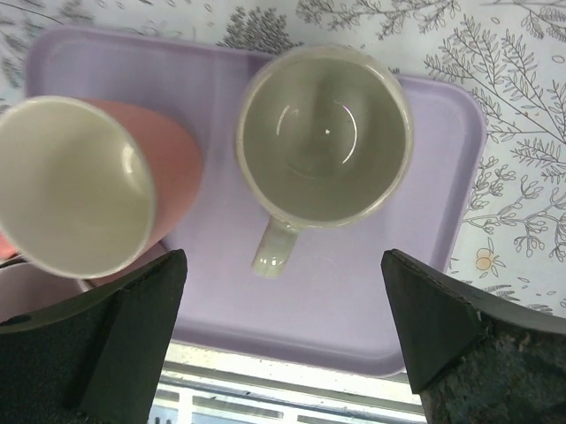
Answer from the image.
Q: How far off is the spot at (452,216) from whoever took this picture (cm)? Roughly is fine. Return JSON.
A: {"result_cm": 24}
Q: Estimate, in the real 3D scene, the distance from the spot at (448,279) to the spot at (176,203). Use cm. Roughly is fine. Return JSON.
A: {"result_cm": 13}
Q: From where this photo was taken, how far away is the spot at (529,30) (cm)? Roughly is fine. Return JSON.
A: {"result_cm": 21}
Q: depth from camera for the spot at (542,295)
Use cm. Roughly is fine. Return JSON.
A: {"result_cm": 26}
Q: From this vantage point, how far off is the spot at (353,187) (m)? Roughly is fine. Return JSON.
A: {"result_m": 0.19}
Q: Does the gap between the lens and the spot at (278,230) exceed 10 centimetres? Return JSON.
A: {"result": true}
